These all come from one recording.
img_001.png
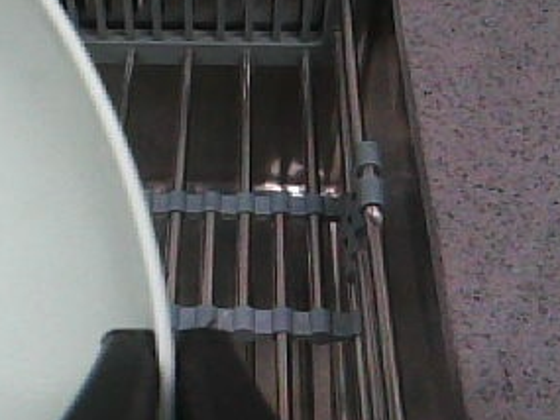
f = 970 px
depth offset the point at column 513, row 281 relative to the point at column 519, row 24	-100 millimetres.
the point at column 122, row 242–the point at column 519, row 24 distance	389 millimetres.
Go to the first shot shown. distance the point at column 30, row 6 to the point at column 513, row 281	281 millimetres.
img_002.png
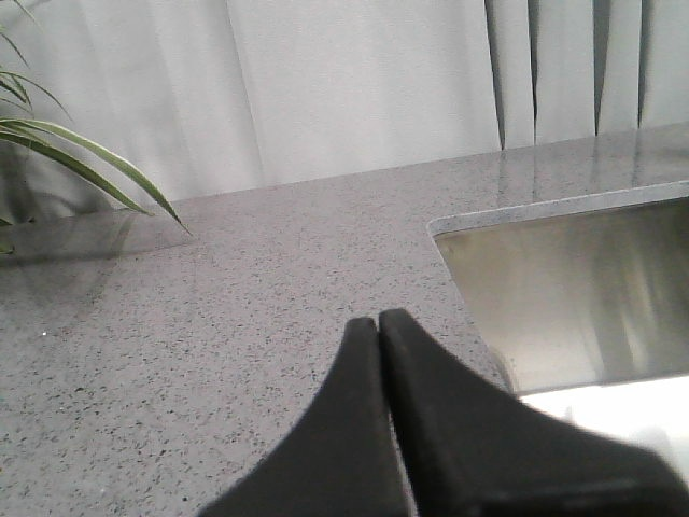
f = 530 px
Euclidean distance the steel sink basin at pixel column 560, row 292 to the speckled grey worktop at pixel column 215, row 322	312 millimetres.
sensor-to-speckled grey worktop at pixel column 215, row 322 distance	362 millimetres.
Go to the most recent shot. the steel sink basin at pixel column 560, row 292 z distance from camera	487 millimetres.
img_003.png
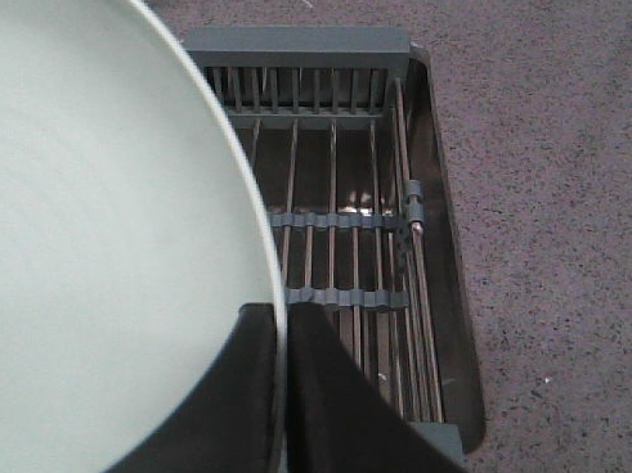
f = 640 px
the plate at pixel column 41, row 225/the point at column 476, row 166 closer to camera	The plate at pixel column 41, row 225.
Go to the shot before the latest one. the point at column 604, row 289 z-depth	489 millimetres.
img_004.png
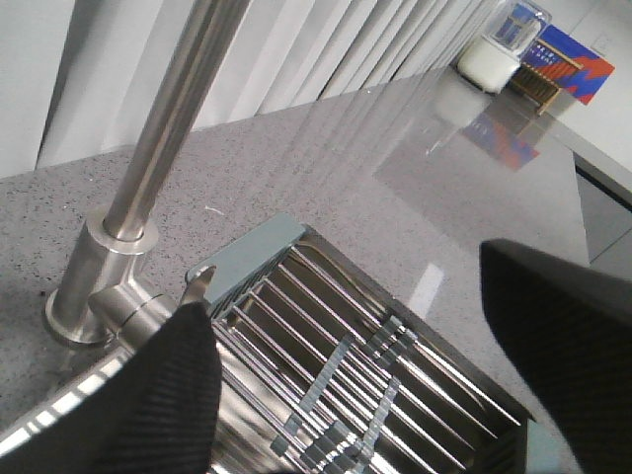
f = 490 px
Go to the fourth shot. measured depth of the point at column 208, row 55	244 millimetres.
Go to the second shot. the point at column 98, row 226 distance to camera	571 millimetres.
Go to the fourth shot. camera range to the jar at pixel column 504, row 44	1559 millimetres.
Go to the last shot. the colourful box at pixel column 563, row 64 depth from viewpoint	1688 millimetres.
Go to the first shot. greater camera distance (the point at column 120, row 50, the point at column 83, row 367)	The point at column 120, row 50.
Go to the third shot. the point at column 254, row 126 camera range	547 millimetres.
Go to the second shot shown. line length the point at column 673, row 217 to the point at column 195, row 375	413 millimetres.
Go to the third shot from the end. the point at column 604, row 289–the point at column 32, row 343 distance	471 millimetres.
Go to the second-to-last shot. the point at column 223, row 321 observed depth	139 millimetres.
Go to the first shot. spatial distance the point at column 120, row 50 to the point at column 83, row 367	431 millimetres.
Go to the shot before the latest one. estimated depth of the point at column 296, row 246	468 millimetres.
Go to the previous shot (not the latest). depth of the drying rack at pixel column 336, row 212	481 millimetres.
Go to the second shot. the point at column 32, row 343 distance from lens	375 millimetres.
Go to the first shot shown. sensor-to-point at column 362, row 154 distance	431 millimetres.
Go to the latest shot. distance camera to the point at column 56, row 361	313 millimetres.
